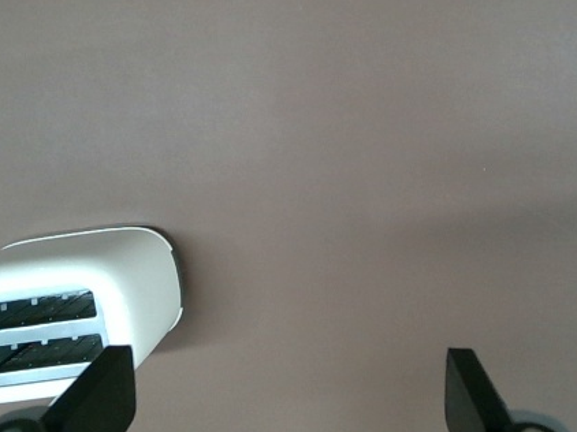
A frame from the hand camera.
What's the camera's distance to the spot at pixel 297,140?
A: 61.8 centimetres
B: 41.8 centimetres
A: 61.8 centimetres
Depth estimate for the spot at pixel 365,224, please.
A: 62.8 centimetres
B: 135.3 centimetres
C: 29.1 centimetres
A: 62.8 centimetres
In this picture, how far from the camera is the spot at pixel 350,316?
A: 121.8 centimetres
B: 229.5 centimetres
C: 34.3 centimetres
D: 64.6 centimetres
D: 64.6 centimetres
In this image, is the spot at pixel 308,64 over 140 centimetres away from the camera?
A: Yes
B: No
B: No
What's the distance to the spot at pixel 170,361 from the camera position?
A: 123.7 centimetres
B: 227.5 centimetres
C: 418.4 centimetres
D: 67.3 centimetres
D: 67.3 centimetres
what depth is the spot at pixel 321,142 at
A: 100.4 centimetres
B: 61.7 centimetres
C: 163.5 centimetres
B: 61.7 centimetres
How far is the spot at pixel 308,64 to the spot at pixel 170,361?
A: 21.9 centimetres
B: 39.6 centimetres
B: 39.6 centimetres
